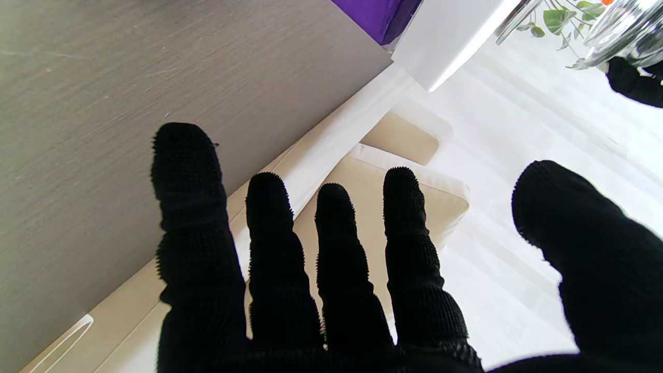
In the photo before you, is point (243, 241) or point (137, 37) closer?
point (137, 37)

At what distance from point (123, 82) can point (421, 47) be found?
0.561 feet

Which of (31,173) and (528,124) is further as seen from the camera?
(528,124)

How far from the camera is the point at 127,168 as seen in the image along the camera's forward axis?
8.88 inches

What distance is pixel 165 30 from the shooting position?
0.163 m

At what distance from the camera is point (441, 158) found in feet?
1.633

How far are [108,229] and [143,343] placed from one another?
21.1cm

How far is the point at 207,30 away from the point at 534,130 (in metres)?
0.600

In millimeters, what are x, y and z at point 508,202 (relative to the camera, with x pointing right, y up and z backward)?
(290, -32, -481)

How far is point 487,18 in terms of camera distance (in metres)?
0.116

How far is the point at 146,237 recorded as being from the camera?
346 mm

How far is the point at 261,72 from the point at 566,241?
0.880 feet

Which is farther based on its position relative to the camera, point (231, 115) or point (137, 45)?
point (231, 115)

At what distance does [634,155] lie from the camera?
562 mm

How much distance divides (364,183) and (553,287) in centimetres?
33.2

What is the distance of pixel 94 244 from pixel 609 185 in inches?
31.30

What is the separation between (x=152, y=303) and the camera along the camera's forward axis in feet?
1.321

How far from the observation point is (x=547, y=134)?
21.86 inches

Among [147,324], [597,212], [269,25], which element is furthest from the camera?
[147,324]

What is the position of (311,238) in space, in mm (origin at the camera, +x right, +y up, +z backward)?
(-40, -82, -423)

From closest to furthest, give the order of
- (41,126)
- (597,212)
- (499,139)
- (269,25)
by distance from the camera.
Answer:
(597,212), (41,126), (269,25), (499,139)

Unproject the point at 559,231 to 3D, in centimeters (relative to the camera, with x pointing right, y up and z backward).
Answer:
(5.1, -1.1, -6.5)

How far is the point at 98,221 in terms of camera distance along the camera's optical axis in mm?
248
